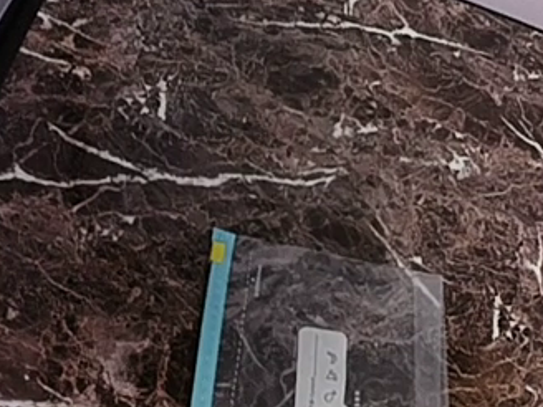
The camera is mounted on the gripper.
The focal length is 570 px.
The spot at pixel (201, 240) vs the spot at pixel (537, 191), which is nearer the lens? Answer in JSON.
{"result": "spot at pixel (201, 240)"}
What depth would a depth sensor at the camera report for the spot at pixel (199, 406) (centimeters)? Answer in JSON.
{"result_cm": 34.2}
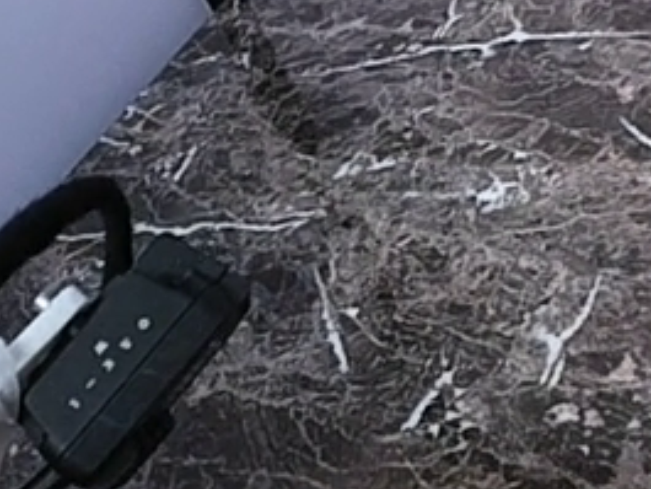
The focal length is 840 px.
The spot at pixel (463, 160) vs the spot at pixel (578, 305), which is nearer the lens? Answer in JSON.
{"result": "spot at pixel (578, 305)"}
What depth would a depth sensor at the camera report for the spot at pixel (327, 352) (centimeters)? Answer in JSON.
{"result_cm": 46.6}
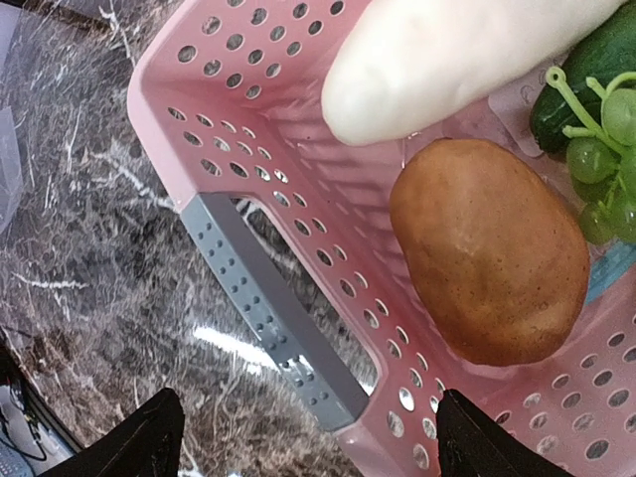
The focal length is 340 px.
What depth would a depth sensor at the camera report for the spot at pixel (414, 318) (centimeters)? Answer in JSON.
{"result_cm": 14.5}
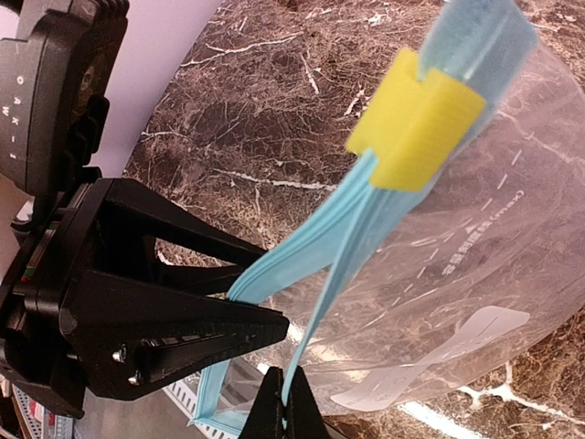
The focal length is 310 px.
What depth would a depth sensor at the camera report for the spot at pixel (450, 426) (centimeters)? Answer in JSON.
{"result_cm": 20.5}
